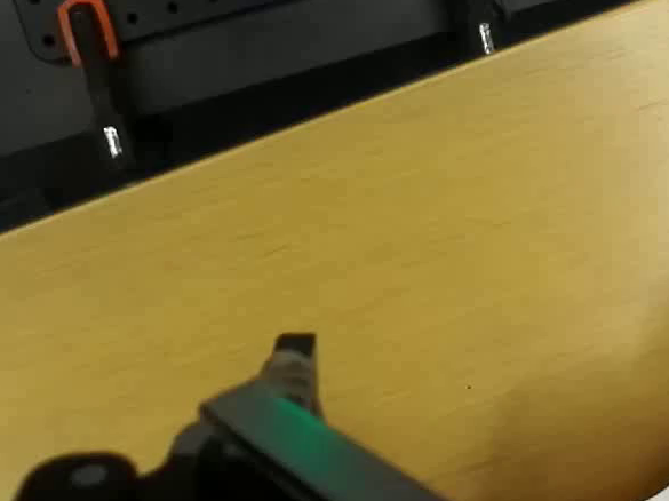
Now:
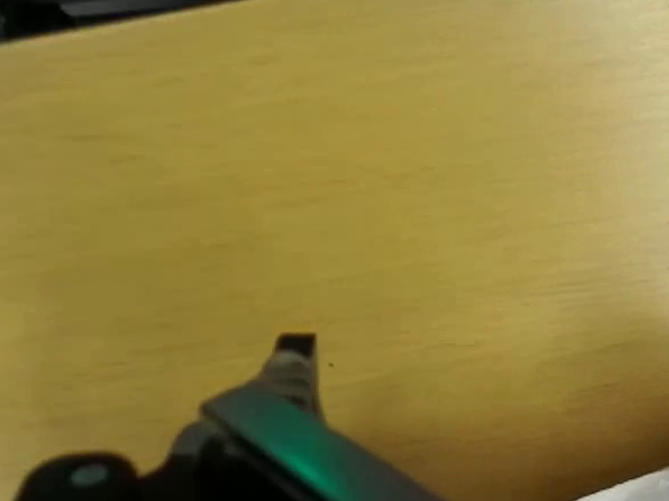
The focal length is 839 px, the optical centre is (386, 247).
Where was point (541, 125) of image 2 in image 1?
[608, 163]
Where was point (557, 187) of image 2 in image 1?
[628, 210]
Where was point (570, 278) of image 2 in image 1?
[649, 283]
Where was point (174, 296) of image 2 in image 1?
[330, 351]
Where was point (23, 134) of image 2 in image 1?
[193, 241]
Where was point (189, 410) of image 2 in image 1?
hidden
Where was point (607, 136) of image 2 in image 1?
[664, 163]
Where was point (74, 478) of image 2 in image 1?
on the gripper
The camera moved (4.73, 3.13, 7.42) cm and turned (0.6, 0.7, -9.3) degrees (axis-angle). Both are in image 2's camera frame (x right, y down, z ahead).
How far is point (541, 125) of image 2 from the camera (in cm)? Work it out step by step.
In image 1: (608, 163)
Lens distortion: small
Corrected for the turn = (608, 163) rotated by (-0.6, -0.7, 9.3) degrees = (607, 208)
Shift in y = 208 - 125 = 83 px
Pixels from centre = 208 - 247 = -39 px
Depth = (focal length * move down - pixels from centre * move ahead) / shift = (839 * 3.13 - (-39) * 7.42) / 83 = (2626.07 - (-289.38)) / 83 = 2915.45 / 83 = 35.1 cm
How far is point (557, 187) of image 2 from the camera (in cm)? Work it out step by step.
In image 1: (628, 210)
Lens distortion: small
Corrected for the turn = (628, 210) rotated by (-0.6, -0.7, 9.3) degrees = (619, 257)
Shift in y = 257 - 187 = 70 px
Pixels from centre = 257 - 247 = 10 px
Depth = (focal length * move down - pixels from centre * move ahead) / shift = (839 * 3.13 - 10 * 7.42) / 70 = (2626.07 - 74.2) / 70 = 2551.87 / 70 = 36.5 cm
